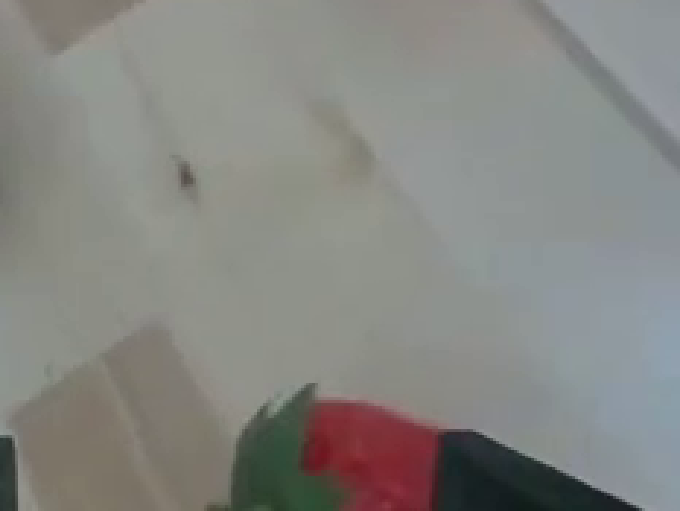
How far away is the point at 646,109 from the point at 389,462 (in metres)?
0.083

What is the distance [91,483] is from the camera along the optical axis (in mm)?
172

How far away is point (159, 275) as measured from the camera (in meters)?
0.188

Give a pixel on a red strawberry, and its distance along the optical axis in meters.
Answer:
(337, 509), 0.143 meters

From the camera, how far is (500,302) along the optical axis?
0.577 feet

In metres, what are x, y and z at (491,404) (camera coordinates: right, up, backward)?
(0.025, -0.025, -0.168)

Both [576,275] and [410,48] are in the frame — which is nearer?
[576,275]

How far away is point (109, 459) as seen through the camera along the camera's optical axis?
17.3cm

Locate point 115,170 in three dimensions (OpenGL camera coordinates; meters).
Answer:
(-0.048, 0.018, -0.200)

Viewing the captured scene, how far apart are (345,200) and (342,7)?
0.046 m

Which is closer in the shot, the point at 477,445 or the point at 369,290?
the point at 477,445

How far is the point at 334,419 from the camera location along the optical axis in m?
0.152

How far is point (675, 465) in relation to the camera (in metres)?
0.160

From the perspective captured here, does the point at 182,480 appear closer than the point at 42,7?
Yes

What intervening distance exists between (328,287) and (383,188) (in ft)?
0.074

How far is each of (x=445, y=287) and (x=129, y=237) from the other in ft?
0.209

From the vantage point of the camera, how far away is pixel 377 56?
201 mm

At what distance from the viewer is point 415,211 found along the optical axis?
185mm
